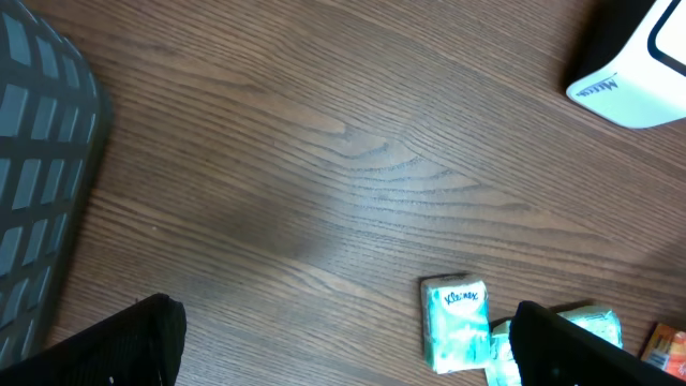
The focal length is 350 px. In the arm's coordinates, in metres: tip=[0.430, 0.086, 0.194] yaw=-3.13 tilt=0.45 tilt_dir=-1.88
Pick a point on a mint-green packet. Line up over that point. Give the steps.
Mint-green packet: pixel (453, 294)
Where the gripper would land: (306, 226)
Error right in the image ~ 0.119 m
Error up in the image ~ -0.053 m
Image right, in the arm's axes = (cos(yaw), sin(yaw)) = (cos(-3.13), sin(-3.13)) = (-1.000, -0.012)
Image up, in the arm's axes = (-sin(yaw), cos(yaw)) = (0.012, -1.000)
Move = error right * image right + error up * image up = 0.119 * (-1.000, -0.012) + (-0.053) * (0.012, -1.000) = (-0.120, 0.052) m
Goal = tip + move = (0.430, 0.086) + (-0.120, 0.052) = (0.310, 0.138) m
Length of the move = sqrt((-0.120)**2 + 0.052**2) = 0.131 m
Already lined up (within 0.02 m)? 0.131 >= 0.02, so no
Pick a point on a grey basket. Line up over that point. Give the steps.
Grey basket: pixel (56, 112)
Where the gripper would land: (306, 226)
Error right in the image ~ -0.138 m
Error up in the image ~ 0.073 m
Image right, in the arm's axes = (cos(yaw), sin(yaw)) = (cos(-3.13), sin(-3.13)) = (-1.000, -0.012)
Image up, in the arm's axes = (-sin(yaw), cos(yaw)) = (0.012, -1.000)
Move = error right * image right + error up * image up = -0.138 * (-1.000, -0.012) + 0.073 * (0.012, -1.000) = (0.139, -0.071) m
Goal = tip + move = (0.430, 0.086) + (0.139, -0.071) = (0.569, 0.015) m
Length of the move = sqrt(0.139**2 + (-0.071)**2) = 0.156 m
Already lined up (within 0.02 m)? 0.156 >= 0.02, so no
